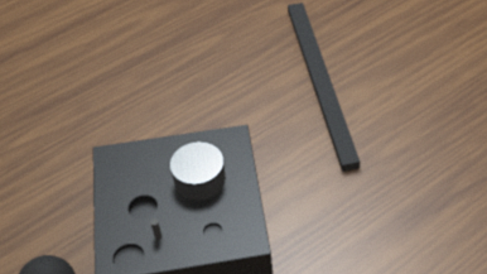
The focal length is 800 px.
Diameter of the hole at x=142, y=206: 0.021 m
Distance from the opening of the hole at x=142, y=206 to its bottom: 0.007 m
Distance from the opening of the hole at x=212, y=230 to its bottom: 0.003 m
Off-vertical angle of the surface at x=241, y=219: 90 deg
